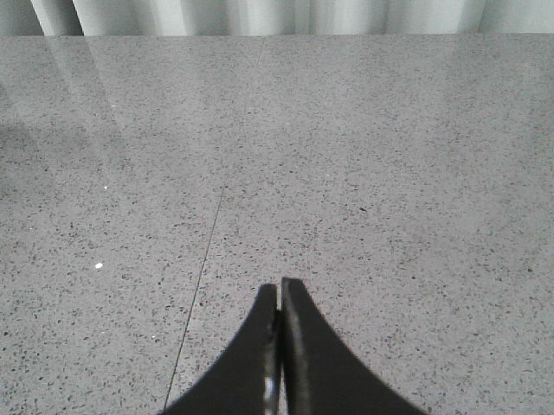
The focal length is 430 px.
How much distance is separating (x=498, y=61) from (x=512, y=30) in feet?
0.404

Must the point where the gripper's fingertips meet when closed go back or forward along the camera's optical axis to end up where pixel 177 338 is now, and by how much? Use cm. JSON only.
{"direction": "forward", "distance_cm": 16.2}

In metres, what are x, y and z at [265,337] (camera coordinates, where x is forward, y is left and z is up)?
(0.084, 0.002, -0.028)

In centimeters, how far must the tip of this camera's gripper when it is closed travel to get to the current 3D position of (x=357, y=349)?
17.2

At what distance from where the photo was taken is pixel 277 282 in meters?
0.308

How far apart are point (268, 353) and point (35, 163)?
419 mm

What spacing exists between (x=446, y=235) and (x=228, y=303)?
0.575 ft

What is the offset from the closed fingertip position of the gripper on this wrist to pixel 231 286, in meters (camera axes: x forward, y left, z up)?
(0.190, 0.034, -0.032)

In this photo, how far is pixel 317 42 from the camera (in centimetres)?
60.1

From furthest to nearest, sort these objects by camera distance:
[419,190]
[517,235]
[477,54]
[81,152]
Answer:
[477,54]
[81,152]
[419,190]
[517,235]

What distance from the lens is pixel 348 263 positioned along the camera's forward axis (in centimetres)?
31.8

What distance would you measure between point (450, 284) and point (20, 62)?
606mm

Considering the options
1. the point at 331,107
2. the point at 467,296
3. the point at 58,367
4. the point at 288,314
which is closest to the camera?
the point at 288,314

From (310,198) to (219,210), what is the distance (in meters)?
0.079

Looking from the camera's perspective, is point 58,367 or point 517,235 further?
point 517,235

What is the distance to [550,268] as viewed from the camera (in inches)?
12.13

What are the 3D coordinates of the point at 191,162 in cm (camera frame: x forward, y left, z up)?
(41.3, 8.0, 3.3)

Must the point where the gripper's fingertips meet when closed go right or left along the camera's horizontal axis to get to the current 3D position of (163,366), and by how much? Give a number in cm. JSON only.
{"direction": "left", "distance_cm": 7.2}

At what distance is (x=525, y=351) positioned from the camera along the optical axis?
0.264 metres

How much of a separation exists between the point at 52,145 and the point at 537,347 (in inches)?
17.88

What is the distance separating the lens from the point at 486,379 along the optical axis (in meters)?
0.253

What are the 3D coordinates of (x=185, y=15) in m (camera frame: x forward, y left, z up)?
(0.622, 0.128, 0.263)

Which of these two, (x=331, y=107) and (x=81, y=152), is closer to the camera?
(x=81, y=152)

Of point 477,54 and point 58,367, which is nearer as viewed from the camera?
point 58,367

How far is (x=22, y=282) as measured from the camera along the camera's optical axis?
12.47 inches

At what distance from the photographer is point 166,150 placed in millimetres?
430

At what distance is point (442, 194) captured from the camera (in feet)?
1.206
